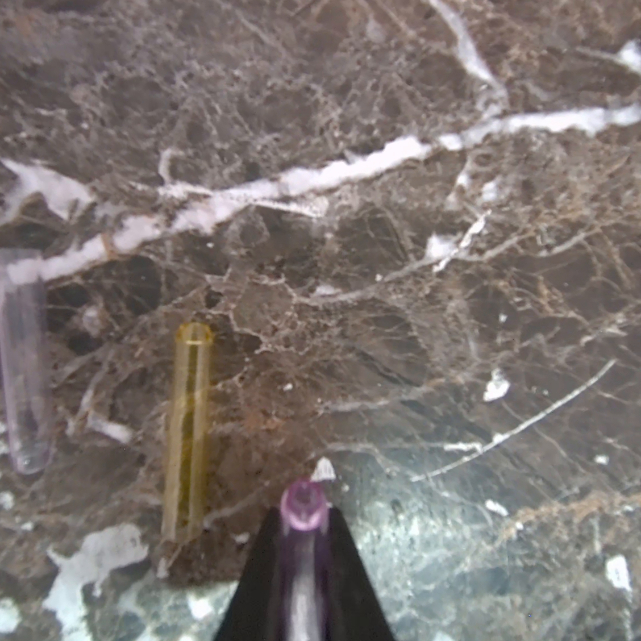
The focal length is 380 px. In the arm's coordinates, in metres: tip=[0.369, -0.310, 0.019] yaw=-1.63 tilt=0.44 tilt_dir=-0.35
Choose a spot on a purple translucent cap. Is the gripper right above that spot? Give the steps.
Purple translucent cap: pixel (303, 500)
Where the gripper would land: (302, 527)
Gap right in the image ≈ -0.001 m
Gap up in the image ≈ 0.010 m
Image right, in the arm's axes = (cos(yaw), sin(yaw)) = (cos(-1.63), sin(-1.63)) = (-0.059, -0.998)
Image up, in the arm's axes = (-sin(yaw), cos(yaw)) = (0.998, -0.059)
Move = gap right × image right + gap up × image up = -0.001 × (-0.059, -0.998) + 0.010 × (0.998, -0.059) = (0.010, 0.000) m
Goal = tip + move = (0.369, -0.310) + (0.010, 0.000) = (0.379, -0.310) m
Distance to move = √(0.010² + 0.000²) = 0.010 m
Lined up (within 0.02 m)? 0.010 < 0.02, so yes
